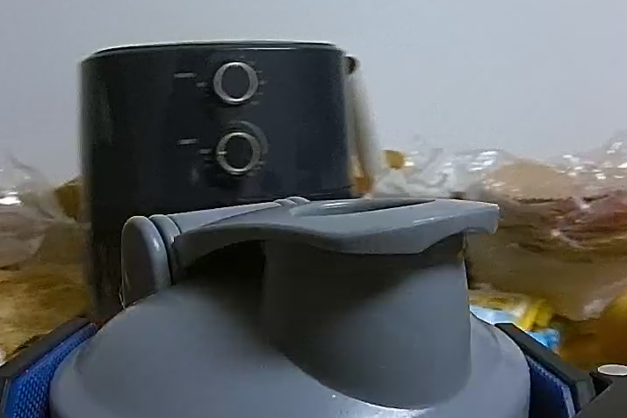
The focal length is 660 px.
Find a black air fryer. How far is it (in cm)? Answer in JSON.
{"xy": [242, 121], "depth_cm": 53.3}
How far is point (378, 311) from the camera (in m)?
0.09
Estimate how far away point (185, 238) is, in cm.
10.8
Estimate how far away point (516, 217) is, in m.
0.56
